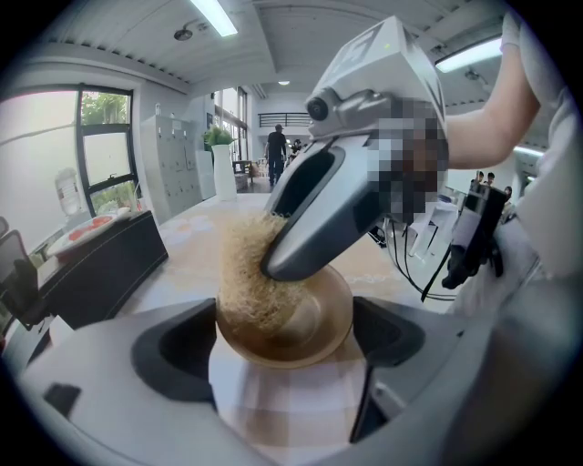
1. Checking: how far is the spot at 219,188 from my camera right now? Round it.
The camera sees the spot at 219,188 at a depth of 53 centimetres.
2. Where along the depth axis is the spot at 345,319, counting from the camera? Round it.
Looking through the camera, the spot at 345,319 is about 8 centimetres away.
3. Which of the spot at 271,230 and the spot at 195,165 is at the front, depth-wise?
The nearer to the camera, of the spot at 271,230 and the spot at 195,165, is the spot at 271,230.
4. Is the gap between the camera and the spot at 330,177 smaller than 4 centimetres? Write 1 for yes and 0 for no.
0
